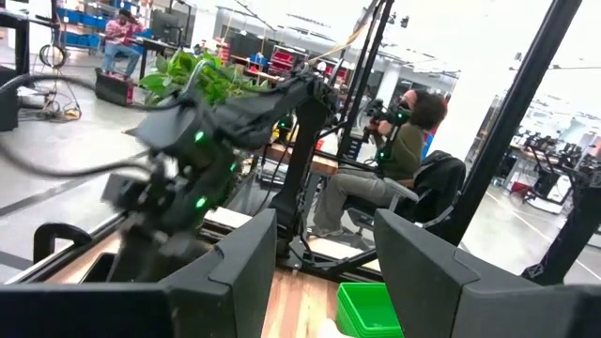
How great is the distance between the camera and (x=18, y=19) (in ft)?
10.849

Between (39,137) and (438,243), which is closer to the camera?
(438,243)

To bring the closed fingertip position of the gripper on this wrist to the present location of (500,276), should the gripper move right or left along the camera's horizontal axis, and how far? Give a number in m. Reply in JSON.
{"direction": "right", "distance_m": 0.030}

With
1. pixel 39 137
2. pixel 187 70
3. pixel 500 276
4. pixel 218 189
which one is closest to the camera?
pixel 500 276

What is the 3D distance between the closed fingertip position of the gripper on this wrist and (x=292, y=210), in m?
0.575

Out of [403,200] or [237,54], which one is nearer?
[403,200]

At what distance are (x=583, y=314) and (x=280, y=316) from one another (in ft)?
2.008

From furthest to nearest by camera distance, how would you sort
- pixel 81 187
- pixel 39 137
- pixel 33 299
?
pixel 39 137
pixel 81 187
pixel 33 299

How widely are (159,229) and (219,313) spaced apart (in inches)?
11.46

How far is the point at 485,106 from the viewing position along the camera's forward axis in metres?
4.050

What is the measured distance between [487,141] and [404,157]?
135.9 centimetres

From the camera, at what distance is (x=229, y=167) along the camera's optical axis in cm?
33.1

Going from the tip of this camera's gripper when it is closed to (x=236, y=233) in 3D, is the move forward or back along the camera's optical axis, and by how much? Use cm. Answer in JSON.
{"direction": "back", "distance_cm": 2.7}

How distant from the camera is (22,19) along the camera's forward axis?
3350 millimetres

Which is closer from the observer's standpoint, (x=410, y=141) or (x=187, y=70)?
(x=187, y=70)

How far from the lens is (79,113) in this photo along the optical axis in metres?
3.943

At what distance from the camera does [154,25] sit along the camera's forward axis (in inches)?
187.05

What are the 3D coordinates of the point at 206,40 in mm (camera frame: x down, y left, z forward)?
(-2155, 1586, 4984)

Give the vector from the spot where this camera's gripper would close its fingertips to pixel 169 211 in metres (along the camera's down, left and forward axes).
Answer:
(0.021, 0.144, 0.195)

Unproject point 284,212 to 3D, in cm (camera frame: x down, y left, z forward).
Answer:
(9.3, 4.1, 68.8)

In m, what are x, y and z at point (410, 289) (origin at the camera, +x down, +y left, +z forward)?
(0.030, -0.028, 0.077)

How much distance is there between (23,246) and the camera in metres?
1.699

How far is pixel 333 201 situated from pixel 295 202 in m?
1.408

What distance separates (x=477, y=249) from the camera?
126.33 inches

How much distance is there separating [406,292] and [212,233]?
741 mm

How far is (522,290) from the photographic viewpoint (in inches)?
1.76
